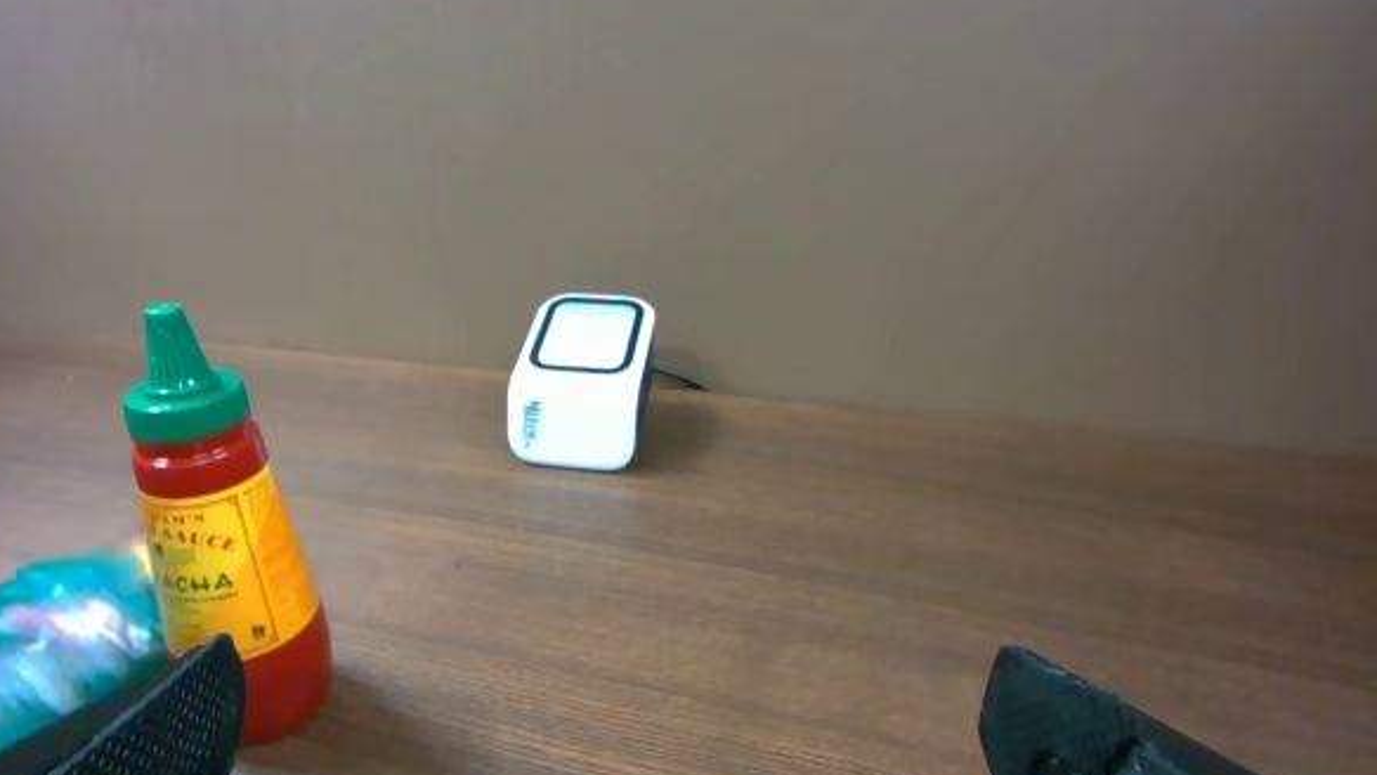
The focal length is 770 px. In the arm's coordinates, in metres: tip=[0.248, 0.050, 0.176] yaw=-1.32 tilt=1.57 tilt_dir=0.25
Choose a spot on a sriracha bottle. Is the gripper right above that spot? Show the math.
Sriracha bottle: at (220, 535)
Going straight down, the gripper lands: below the image
Error right in the image ≈ -0.144 m
Error up in the image ≈ 0.158 m
Image right, in the arm's axes = (cos(yaw), sin(yaw)) = (cos(-1.32), sin(-1.32)) = (0.248, -0.969)
Image up, in the arm's axes = (-sin(yaw), cos(yaw)) = (0.969, 0.248)
Move = error right · image right + error up · image up = -0.144 · (0.248, -0.969) + 0.158 · (0.969, 0.248) = (0.117, 0.179) m
New position = tip + move = (0.248, 0.050) + (0.117, 0.179) = (0.365, 0.229) m
Length of the move = √(0.117² + 0.179²) = 0.214 m
Lined up (within 0.02 m)? 0.214 ≥ 0.02, so no
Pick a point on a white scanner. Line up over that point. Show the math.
White scanner: at (582, 383)
Going straight down, the gripper lands: below the image
Error right in the image ≈ -0.025 m
Error up in the image ≈ 0.400 m
Image right, in the arm's axes = (cos(yaw), sin(yaw)) = (cos(-1.32), sin(-1.32)) = (0.248, -0.969)
Image up, in the arm's axes = (-sin(yaw), cos(yaw)) = (0.969, 0.248)
Move = error right · image right + error up · image up = -0.025 · (0.248, -0.969) + 0.400 · (0.969, 0.248) = (0.381, 0.123) m
New position = tip + move = (0.248, 0.050) + (0.381, 0.123) = (0.629, 0.173) m
Length of the move = √(0.381² + 0.123²) = 0.400 m
Lined up before moving (within 0.02 m)? 0.400 ≥ 0.02, so no
